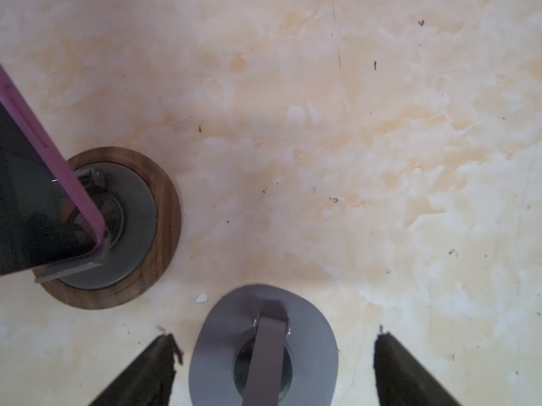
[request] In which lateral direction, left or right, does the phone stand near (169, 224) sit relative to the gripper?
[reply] Left.
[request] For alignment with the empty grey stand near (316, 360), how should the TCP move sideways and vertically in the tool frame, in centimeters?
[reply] Right 2.6 centimetres / down 6.5 centimetres.
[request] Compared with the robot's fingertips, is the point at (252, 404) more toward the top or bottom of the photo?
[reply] Bottom.
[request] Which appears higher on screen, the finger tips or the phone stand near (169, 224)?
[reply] The phone stand near (169, 224).
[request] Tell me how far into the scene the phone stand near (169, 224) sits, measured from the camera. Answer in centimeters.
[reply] Around 17.0 centimetres.
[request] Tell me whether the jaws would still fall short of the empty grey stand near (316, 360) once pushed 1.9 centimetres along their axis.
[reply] Yes.
